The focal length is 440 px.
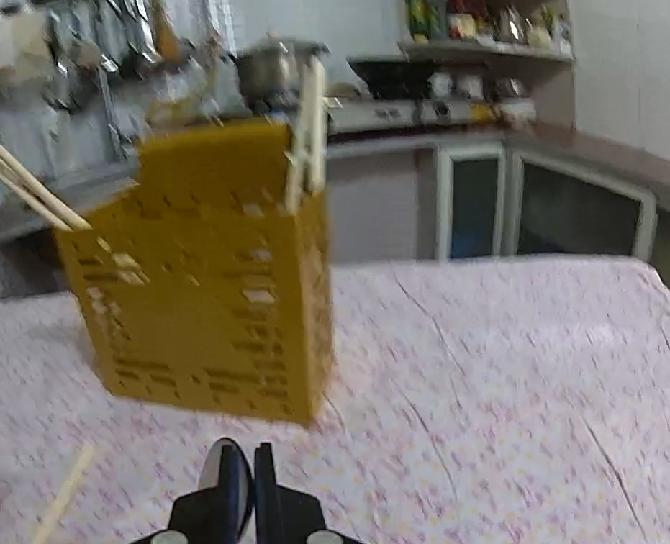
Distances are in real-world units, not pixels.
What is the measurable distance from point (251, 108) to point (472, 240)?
31.69 inches

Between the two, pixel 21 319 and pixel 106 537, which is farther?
pixel 21 319

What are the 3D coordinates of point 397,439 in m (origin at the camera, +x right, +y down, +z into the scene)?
(0.038, 0.091, 0.234)

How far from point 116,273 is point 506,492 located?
9.63 inches

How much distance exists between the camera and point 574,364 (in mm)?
285

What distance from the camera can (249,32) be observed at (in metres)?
1.379

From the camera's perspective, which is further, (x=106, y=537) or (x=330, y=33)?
(x=330, y=33)

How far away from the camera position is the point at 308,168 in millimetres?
261

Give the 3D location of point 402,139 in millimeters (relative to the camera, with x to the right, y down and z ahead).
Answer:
(190, -356, 1149)

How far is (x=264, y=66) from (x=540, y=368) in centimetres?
107.1

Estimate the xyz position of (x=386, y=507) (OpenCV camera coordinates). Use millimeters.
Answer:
(29, 112, 193)

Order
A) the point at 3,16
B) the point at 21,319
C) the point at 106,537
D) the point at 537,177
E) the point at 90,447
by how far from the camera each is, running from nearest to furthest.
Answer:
1. the point at 106,537
2. the point at 90,447
3. the point at 21,319
4. the point at 3,16
5. the point at 537,177

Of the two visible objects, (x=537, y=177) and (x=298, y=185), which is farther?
(x=537, y=177)

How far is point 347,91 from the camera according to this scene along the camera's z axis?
1.567 metres

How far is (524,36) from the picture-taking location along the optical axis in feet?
4.805

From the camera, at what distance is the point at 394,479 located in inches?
8.21

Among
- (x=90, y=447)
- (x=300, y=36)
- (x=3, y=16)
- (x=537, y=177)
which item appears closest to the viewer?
(x=90, y=447)

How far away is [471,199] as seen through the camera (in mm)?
1365

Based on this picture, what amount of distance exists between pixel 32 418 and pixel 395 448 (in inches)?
9.70

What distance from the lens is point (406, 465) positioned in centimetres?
21.7

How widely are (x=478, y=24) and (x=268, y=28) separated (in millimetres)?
827

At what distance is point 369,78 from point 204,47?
54.0cm

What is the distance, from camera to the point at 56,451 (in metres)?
0.219
